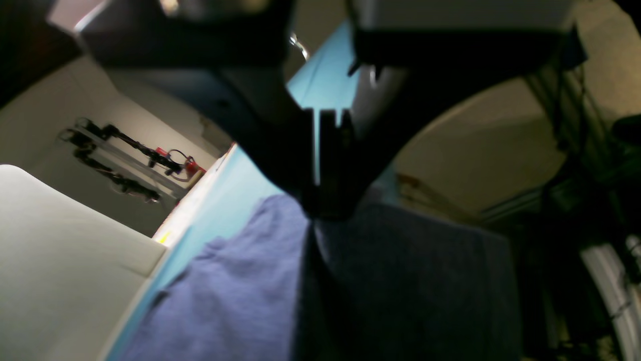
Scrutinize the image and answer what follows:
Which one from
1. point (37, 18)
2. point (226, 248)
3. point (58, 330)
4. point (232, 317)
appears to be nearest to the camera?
point (232, 317)

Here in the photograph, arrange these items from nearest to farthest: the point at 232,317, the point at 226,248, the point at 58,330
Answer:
the point at 232,317
the point at 226,248
the point at 58,330

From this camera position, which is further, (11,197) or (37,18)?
(37,18)

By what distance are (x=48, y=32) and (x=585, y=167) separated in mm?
4373

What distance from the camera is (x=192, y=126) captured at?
464.6 centimetres

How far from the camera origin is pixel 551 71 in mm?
533

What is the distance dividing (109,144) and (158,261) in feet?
4.295

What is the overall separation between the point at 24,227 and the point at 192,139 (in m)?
4.304

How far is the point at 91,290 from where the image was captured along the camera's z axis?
65.7 cm

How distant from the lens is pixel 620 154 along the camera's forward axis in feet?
2.108

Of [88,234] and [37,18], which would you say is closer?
[88,234]

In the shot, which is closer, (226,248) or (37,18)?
(226,248)

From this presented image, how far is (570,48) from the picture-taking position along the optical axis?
48.3cm

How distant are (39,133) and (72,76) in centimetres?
90.2

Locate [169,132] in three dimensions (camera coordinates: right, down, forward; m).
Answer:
(-2.409, -0.768, 4.310)

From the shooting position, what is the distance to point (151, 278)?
0.739 m

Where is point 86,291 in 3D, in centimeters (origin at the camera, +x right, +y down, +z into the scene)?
(-56.3, 27.1, 64.9)

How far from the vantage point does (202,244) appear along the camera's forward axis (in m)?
0.488

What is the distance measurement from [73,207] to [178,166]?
1.368 metres

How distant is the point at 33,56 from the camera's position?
270.1cm

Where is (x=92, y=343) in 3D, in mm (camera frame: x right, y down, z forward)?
(-524, 379, 615)

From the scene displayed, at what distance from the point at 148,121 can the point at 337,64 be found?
4496mm

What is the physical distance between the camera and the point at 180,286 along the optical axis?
1.339 feet
